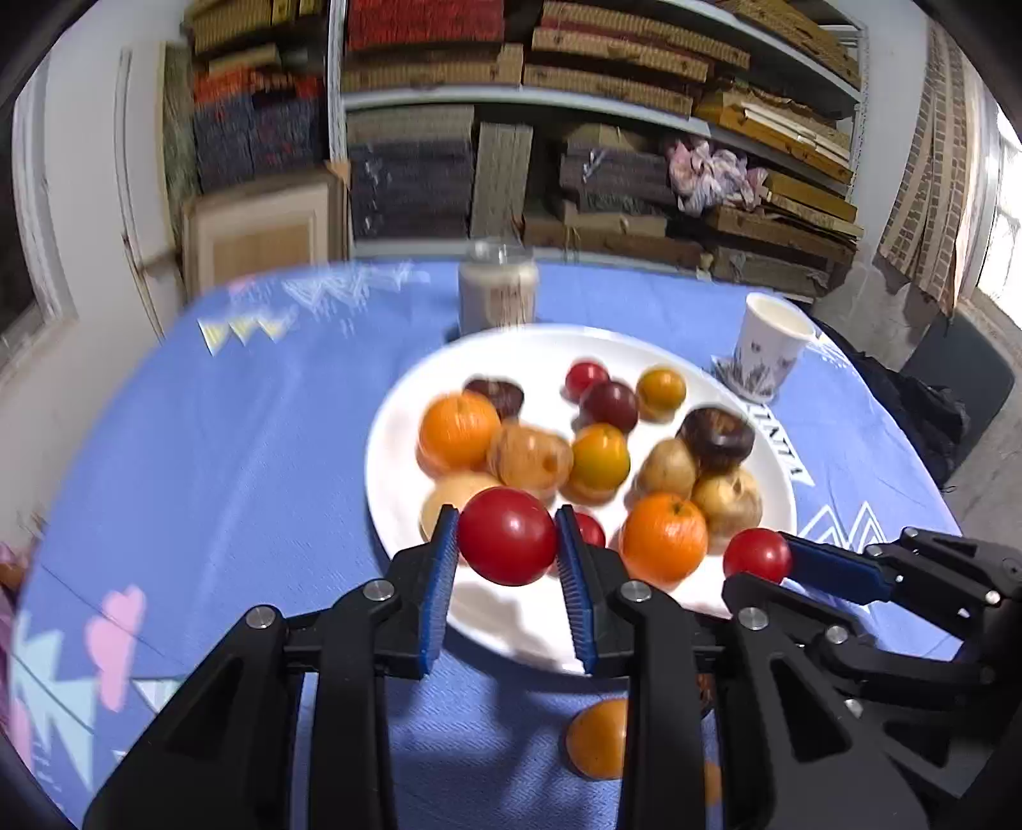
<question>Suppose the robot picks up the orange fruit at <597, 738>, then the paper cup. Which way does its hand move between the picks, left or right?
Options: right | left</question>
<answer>right</answer>
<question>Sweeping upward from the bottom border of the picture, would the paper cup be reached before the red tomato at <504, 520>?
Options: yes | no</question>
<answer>no</answer>
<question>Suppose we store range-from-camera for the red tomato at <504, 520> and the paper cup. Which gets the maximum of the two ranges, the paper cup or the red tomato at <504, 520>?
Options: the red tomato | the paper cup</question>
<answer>the paper cup</answer>
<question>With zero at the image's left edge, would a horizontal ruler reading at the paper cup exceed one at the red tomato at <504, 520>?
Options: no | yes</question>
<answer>yes</answer>
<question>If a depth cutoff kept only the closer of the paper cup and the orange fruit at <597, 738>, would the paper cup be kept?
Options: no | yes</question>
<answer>no</answer>
